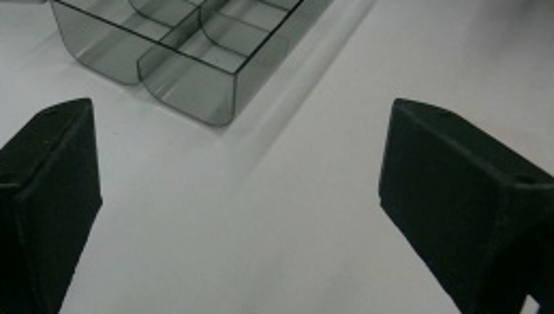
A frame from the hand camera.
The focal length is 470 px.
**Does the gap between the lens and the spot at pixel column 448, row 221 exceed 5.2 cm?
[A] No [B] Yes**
B

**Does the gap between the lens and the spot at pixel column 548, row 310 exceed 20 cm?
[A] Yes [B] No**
B

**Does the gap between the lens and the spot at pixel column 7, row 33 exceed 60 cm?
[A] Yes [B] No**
B

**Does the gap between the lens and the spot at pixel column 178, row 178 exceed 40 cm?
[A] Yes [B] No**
B

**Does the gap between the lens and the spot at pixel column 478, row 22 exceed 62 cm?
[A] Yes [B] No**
B

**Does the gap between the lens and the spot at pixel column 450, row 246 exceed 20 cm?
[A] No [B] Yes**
A

